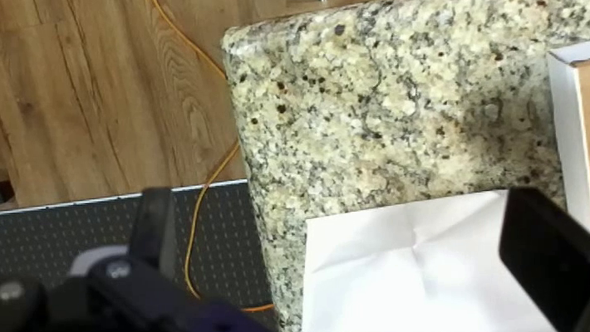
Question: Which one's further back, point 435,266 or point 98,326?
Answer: point 435,266

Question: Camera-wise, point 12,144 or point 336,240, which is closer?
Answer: point 336,240

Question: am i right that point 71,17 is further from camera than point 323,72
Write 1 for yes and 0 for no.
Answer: 1

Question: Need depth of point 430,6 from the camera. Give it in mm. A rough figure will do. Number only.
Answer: 394

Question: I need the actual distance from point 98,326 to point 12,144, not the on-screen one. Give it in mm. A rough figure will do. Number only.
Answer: 1366

